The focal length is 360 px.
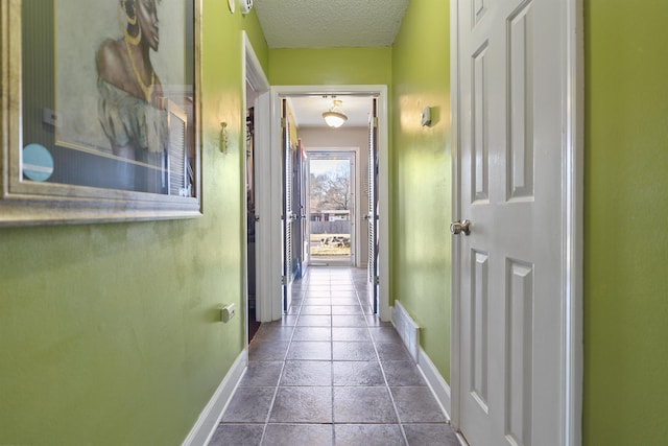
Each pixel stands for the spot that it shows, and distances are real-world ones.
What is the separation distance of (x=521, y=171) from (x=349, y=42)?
8.00 ft

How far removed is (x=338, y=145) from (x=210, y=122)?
4827 mm

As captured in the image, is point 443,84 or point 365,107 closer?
point 443,84

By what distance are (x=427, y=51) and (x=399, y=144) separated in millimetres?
939

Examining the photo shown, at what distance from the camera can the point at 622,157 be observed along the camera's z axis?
0.69 m

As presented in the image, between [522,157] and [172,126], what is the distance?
108cm

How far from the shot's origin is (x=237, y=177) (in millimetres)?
2064

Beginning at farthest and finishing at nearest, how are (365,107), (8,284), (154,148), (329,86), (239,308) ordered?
(365,107), (329,86), (239,308), (154,148), (8,284)

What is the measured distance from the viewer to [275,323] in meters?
3.08

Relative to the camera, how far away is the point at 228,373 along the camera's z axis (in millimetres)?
1821

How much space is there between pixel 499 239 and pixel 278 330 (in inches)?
84.0

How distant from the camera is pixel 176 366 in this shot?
1232mm

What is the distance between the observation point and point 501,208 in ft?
3.78

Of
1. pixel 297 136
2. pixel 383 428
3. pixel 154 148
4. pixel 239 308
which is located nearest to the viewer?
pixel 154 148

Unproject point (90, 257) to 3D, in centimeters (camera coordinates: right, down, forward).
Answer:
(-53, 8, 79)

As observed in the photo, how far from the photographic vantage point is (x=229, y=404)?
1776mm

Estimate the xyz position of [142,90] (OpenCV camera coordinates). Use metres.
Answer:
(-0.52, -0.36, 0.98)

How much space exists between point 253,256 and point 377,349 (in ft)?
5.27

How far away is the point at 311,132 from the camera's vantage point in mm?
6238

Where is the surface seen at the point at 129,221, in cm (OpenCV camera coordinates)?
(-52, 0, 92)

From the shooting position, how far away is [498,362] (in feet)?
3.87

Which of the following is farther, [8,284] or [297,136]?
[297,136]
